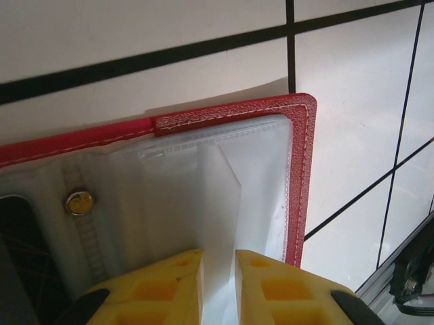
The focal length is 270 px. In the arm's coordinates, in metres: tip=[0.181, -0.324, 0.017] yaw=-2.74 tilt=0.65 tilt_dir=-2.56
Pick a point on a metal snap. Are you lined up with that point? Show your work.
Metal snap: pixel (80, 201)
Where the gripper would land if lowered vertically: (215, 257)
Offset right in the image ≈ -0.039 m
Offset up in the image ≈ 0.034 m
Image right, in the arm's axes = (cos(yaw), sin(yaw)) = (cos(-2.74), sin(-2.74)) = (-0.920, -0.391)
Image up, in the arm's axes = (-sin(yaw), cos(yaw)) = (0.391, -0.920)
Move = offset right × image right + offset up × image up = -0.039 × (-0.920, -0.391) + 0.034 × (0.391, -0.920) = (0.049, -0.016) m
New position = tip + move = (0.181, -0.324) + (0.049, -0.016) = (0.230, -0.340) m
Distance to move = √(0.049² + (-0.016)²) = 0.052 m
Lined up (within 0.02 m)? 0.052 ≥ 0.02, so no
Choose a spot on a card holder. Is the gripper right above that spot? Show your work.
Card holder: pixel (300, 176)
Where the gripper would land if lowered vertically: (215, 257)
Offset right in the image ≈ 0.043 m
Offset up in the image ≈ 0.022 m
Image right, in the arm's axes = (cos(yaw), sin(yaw)) = (cos(-2.74), sin(-2.74)) = (-0.920, -0.391)
Image up, in the arm's axes = (-sin(yaw), cos(yaw)) = (0.391, -0.920)
Move = offset right × image right + offset up × image up = 0.043 × (-0.920, -0.391) + 0.022 × (0.391, -0.920) = (-0.031, -0.037) m
New position = tip + move = (0.181, -0.324) + (-0.031, -0.037) = (0.150, -0.361) m
Distance to move = √((-0.031)² + (-0.037)²) = 0.048 m
Lined up (within 0.02 m)? 0.048 ≥ 0.02, so no
